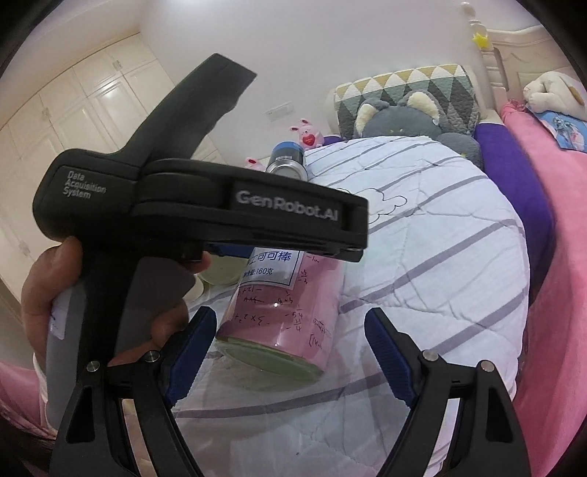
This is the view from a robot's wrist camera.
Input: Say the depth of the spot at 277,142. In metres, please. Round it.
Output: Approximately 1.53 m
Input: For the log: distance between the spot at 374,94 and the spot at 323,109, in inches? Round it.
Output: Approximately 17 in
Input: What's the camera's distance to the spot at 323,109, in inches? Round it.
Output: Approximately 44 in
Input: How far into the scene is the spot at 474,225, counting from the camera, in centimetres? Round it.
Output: Approximately 14 cm
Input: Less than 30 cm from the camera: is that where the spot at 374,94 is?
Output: No
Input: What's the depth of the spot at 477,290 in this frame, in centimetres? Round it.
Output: Approximately 11 cm
